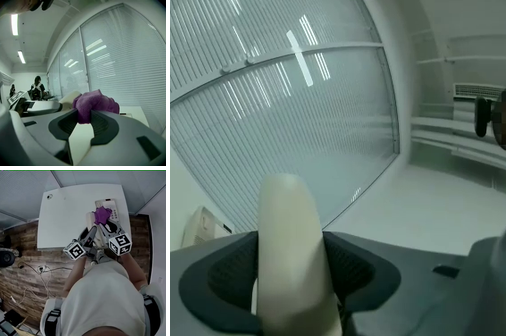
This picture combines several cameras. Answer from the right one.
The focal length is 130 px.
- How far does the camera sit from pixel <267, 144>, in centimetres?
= 55.5
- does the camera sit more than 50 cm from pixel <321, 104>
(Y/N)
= Y
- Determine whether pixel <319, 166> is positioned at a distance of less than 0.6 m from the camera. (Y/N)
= N
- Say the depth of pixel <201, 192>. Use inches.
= 13.3
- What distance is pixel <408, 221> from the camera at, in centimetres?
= 104.0
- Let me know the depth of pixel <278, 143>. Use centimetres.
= 59.3
